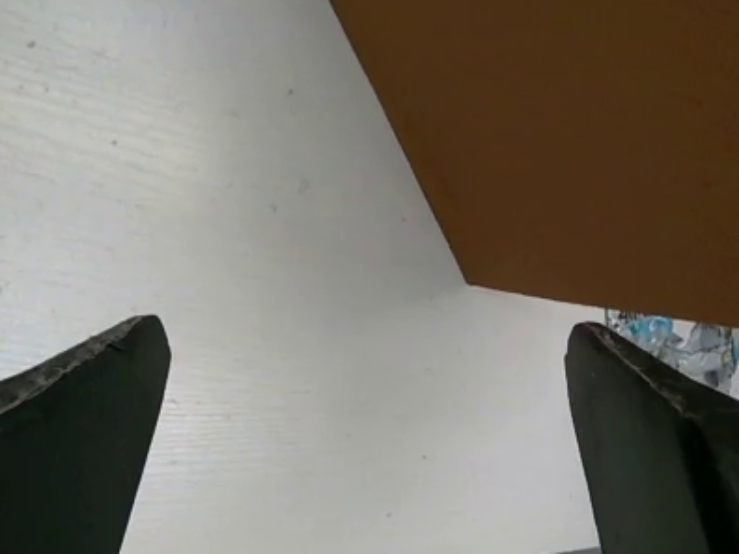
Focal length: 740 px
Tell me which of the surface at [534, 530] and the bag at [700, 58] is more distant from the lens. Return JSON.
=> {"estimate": "surface at [534, 530]"}
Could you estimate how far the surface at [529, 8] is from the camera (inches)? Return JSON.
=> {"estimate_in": 11.2}
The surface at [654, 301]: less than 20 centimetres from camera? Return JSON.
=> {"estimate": false}
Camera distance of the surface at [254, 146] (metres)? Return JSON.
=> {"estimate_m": 0.341}
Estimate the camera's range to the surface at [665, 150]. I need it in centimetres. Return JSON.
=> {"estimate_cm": 29.0}
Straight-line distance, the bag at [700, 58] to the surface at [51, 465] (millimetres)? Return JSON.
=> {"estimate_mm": 244}
